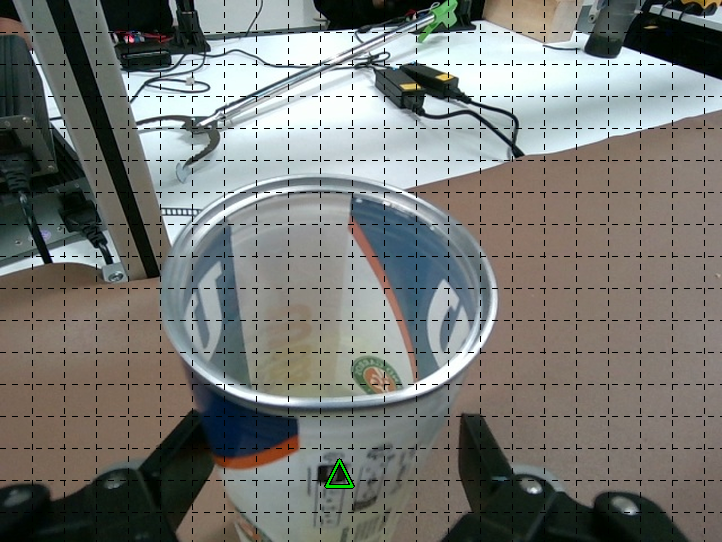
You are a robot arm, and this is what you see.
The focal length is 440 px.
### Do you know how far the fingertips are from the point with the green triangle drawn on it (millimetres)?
67 millimetres.

